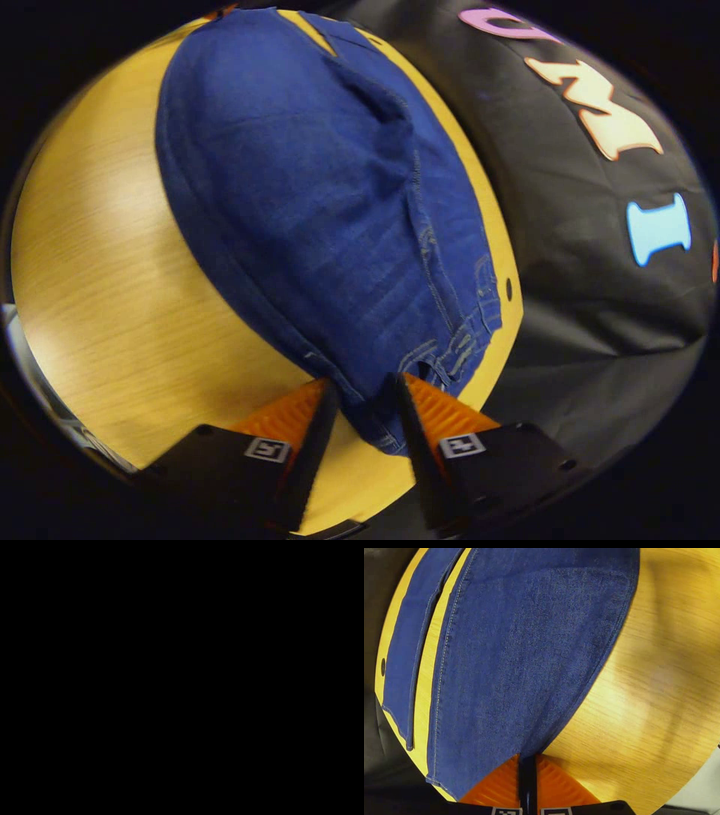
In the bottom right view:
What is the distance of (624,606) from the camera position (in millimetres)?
104

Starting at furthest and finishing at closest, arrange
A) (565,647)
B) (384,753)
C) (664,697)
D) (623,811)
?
1. (384,753)
2. (565,647)
3. (664,697)
4. (623,811)

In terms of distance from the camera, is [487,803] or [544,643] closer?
[487,803]

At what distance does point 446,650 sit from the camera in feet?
0.638

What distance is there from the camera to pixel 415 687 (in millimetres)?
254

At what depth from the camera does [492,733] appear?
16.3 cm

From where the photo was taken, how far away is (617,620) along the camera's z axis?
107 mm

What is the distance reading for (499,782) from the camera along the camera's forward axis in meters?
0.094

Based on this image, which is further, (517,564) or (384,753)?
(384,753)

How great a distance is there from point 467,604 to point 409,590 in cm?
28.2

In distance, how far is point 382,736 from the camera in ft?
1.701

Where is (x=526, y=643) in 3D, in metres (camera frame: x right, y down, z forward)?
(-0.012, -0.033, 0.143)

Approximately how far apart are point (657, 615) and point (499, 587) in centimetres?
14.0

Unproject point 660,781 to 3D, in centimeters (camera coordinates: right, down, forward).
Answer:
(8.2, 7.7, 9.2)

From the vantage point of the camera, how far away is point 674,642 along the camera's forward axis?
0.089 metres

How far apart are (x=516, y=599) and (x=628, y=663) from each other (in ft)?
0.356

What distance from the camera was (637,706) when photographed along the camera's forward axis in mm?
104

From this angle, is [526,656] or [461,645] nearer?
[526,656]

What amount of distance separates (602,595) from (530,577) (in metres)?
0.068

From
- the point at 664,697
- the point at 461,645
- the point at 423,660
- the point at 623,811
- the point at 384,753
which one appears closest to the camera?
the point at 623,811

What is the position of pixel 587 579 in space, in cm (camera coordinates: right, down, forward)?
(3.5, -8.4, 11.5)

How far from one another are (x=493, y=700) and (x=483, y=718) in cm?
2.5

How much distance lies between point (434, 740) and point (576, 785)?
0.698ft
